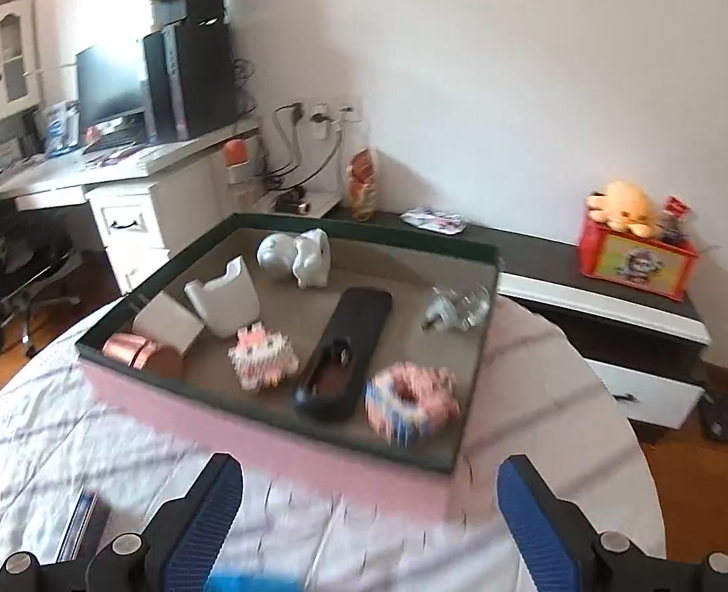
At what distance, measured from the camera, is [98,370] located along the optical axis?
0.251 metres

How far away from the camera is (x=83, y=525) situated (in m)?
0.174

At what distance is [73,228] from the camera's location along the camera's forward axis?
1.978 metres

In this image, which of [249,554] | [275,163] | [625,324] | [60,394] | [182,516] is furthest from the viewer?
[275,163]

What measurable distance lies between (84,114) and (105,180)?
774 millimetres

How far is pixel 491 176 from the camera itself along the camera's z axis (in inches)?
47.74

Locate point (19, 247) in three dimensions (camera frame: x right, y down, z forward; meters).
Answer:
(-1.536, -0.287, 1.370)

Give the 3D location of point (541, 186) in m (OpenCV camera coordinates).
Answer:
(0.541, -0.351, 1.171)

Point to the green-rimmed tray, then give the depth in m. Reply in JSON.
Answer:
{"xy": [280, 415], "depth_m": 0.203}

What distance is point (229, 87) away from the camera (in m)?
1.205

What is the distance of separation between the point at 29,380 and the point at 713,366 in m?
1.921

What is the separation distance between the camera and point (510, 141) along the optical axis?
1.135 metres

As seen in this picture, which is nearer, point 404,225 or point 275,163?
point 404,225

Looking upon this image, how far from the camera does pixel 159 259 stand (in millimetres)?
1089

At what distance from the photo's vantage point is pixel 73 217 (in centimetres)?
191.2

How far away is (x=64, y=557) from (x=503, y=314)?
386 mm

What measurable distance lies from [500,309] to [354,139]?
1.081 m

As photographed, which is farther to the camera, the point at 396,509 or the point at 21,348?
the point at 21,348
